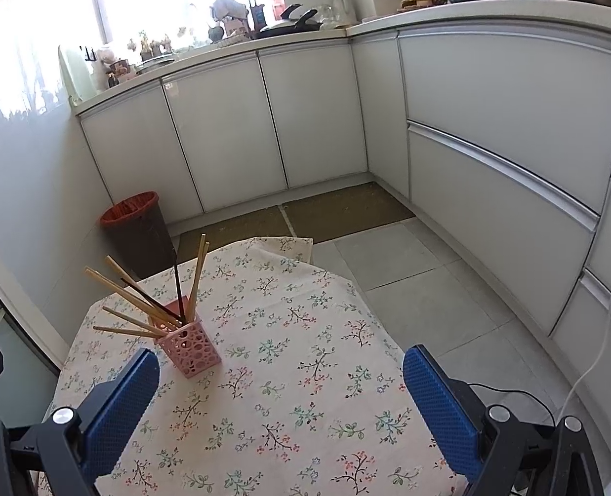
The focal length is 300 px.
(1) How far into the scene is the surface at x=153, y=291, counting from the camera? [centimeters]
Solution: The camera is 61.8 centimeters from the surface at x=153, y=291.
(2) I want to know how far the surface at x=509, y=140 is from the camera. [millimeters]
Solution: I'd estimate 542 millimeters.
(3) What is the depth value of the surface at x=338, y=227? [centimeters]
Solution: Approximately 122.0 centimeters.
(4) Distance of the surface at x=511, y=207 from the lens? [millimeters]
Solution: 605 millimeters from the camera.
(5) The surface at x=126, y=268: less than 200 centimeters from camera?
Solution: Yes.
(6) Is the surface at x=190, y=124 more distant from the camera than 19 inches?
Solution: Yes.
